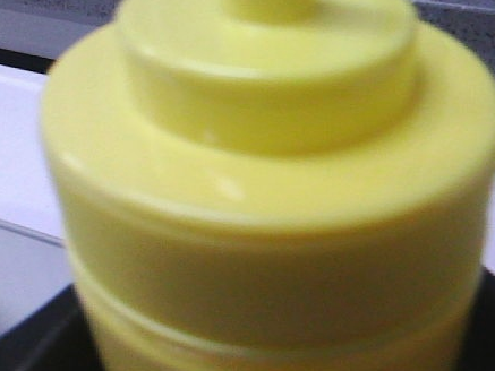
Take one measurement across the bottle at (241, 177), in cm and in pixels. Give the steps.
Actual size ≈ 7.3 cm
Opposite edges: (65, 54), (462, 331)
Size in pixels = √((462 − 65)² + (331 − 54)²) = 484 px
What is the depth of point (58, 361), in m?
0.081
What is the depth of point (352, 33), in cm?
6.6
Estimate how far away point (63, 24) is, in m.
0.392
